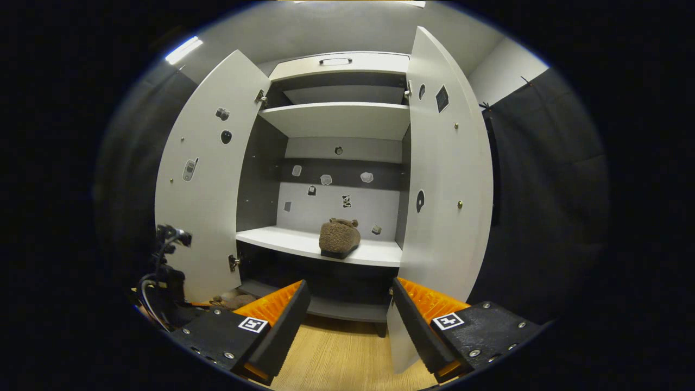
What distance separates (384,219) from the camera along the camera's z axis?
68.1 cm

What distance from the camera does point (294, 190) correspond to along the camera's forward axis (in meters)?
0.721

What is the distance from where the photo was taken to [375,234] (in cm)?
68.3

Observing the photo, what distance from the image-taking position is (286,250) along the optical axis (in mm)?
397

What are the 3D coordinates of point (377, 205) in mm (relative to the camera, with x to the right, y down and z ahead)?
(115, 26, 686)

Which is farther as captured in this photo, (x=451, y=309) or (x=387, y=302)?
(x=387, y=302)

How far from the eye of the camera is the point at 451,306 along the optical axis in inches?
3.07

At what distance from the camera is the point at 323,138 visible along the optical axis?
715 mm

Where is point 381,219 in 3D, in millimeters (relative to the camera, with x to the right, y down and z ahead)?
(135, 88, 682)

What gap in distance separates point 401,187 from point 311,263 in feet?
1.601

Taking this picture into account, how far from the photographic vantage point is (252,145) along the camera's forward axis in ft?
1.532

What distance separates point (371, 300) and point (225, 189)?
1.802 ft

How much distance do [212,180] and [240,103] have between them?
0.253m

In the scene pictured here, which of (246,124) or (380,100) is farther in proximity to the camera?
(380,100)

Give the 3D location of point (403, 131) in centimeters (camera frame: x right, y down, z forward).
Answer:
(20.4, -28.6, 56.8)

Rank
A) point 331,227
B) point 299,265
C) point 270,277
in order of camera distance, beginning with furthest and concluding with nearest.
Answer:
point 299,265 → point 270,277 → point 331,227

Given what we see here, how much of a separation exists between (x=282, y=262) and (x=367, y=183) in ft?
1.705

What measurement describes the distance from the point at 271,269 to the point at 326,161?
1.799 ft

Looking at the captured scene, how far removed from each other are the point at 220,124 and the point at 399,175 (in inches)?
25.75

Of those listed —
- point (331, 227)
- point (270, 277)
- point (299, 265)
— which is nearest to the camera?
point (331, 227)

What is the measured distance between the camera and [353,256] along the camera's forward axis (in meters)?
0.402

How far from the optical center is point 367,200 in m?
0.691
